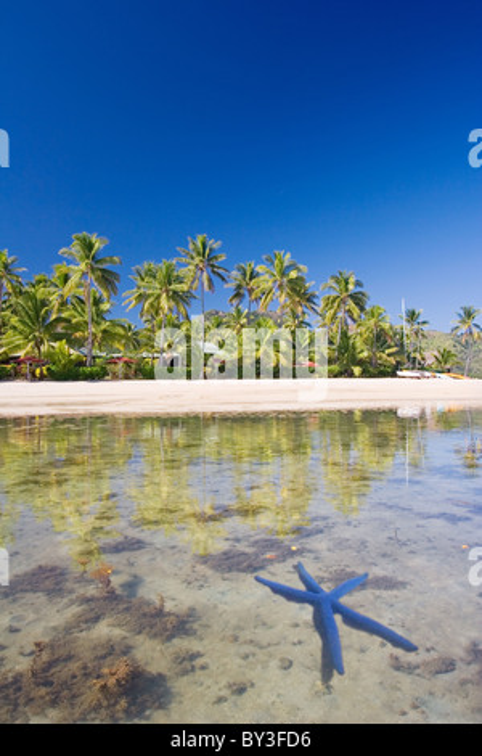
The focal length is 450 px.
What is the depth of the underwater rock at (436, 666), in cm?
258.8
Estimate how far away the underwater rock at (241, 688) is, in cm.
243.6
